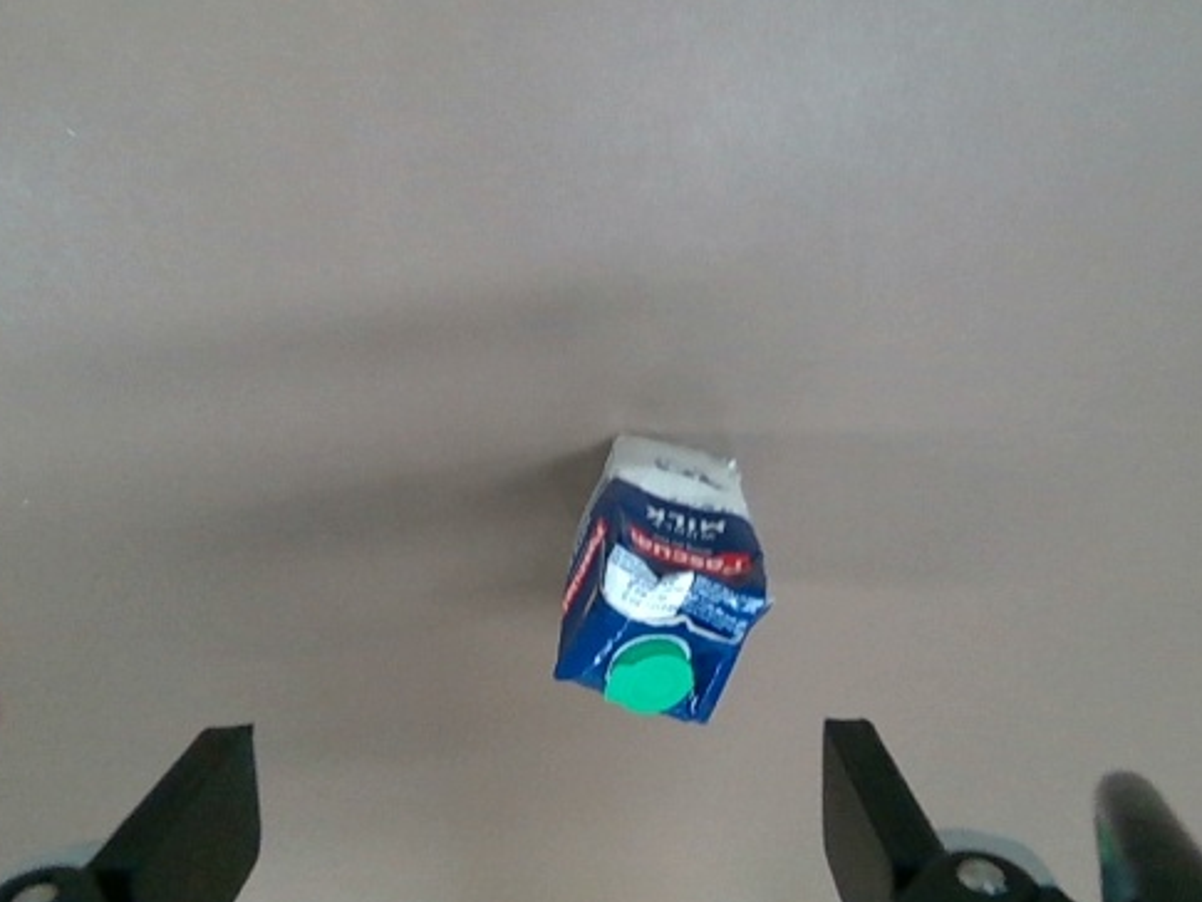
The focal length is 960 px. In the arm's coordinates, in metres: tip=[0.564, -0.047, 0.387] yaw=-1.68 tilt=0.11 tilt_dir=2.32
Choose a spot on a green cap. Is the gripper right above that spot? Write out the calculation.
Green cap: pixel (650, 675)
Where the gripper would land: (625, 359)
Error right in the picture: about 0.017 m
Error up in the picture: about -0.096 m
Picture right, in the arm's axes = (cos(yaw), sin(yaw)) = (cos(-1.68), sin(-1.68)) = (-0.109, -0.994)
Picture up, in the arm's axes = (-sin(yaw), cos(yaw)) = (0.994, -0.109)
Move = error right * picture right + error up * picture up = 0.017 * (-0.109, -0.994) + (-0.096) * (0.994, -0.109) = (-0.097, -0.006) m
Goal = tip + move = (0.564, -0.047) + (-0.097, -0.006) = (0.467, -0.053) m
Length of the move = sqrt((-0.097)^2 + (-0.006)^2) = 0.097 m
Lined up (within 0.02 m)? 0.097 >= 0.02, so no
